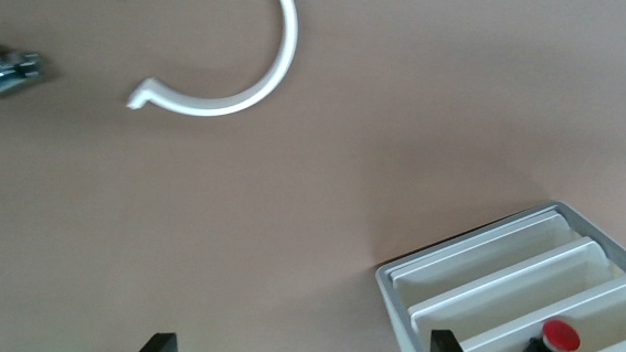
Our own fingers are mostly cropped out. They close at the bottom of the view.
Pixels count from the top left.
(1) Quick one: is the red button @ [559, 333] leftward of the tool tip?
Solution: Nope
(2) The red button @ [559, 333] — depth (inches)? Roughly is fine.
Solution: 18 inches
